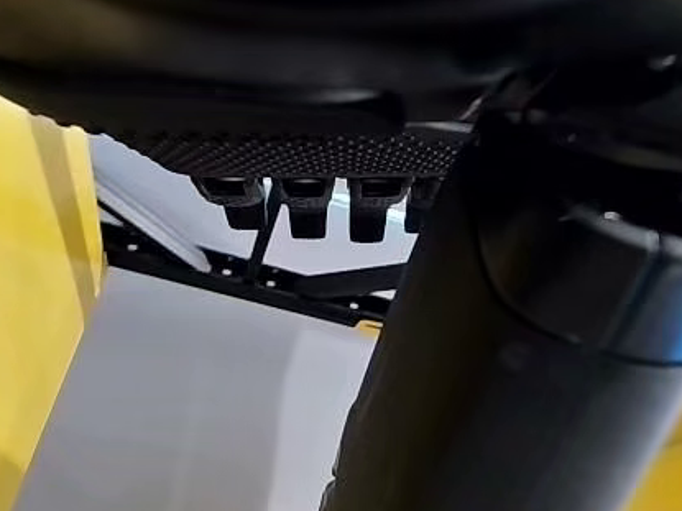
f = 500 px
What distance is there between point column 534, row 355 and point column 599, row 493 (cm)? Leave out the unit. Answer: 2.3
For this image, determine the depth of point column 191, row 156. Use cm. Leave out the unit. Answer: 8.4
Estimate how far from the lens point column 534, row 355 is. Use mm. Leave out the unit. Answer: 61
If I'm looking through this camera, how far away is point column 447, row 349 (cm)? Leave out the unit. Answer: 6.7
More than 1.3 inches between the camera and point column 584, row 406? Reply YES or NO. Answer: YES.
